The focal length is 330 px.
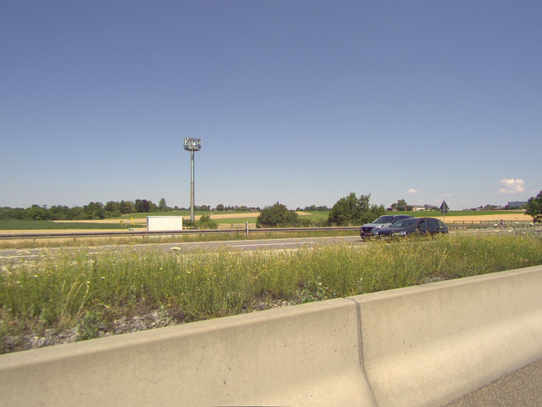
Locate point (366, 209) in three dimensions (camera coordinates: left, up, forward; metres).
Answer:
(-16.53, -0.91, 58.83)

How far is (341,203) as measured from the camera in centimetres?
6141

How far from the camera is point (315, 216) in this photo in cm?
7052

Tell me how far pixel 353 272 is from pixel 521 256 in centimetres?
382

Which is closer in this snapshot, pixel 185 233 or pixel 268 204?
pixel 185 233

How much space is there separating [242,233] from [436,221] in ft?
62.1

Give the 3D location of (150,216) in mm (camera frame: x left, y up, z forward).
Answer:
(8718, -897, 23720)

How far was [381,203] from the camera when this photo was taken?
58.1m

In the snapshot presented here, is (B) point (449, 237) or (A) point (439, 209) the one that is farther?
(A) point (439, 209)

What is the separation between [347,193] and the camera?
210 feet

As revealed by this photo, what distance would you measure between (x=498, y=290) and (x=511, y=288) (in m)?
0.30

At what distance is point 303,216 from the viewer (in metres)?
70.4

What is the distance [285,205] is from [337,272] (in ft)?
243

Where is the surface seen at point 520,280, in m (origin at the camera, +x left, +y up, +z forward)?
(-2.81, -0.83, 3.92)

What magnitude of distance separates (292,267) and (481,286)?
1.97 m

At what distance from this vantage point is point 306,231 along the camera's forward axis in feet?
93.4

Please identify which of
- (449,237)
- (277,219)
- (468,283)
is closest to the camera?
(468,283)

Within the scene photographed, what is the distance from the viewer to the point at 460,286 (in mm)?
3260

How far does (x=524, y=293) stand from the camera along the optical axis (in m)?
3.94

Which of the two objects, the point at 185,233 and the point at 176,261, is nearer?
the point at 176,261

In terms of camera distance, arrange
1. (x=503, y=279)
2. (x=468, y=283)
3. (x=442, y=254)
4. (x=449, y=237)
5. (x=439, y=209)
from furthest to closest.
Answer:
1. (x=439, y=209)
2. (x=449, y=237)
3. (x=442, y=254)
4. (x=503, y=279)
5. (x=468, y=283)

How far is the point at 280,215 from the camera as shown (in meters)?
75.4

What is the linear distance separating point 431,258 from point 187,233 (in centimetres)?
1946
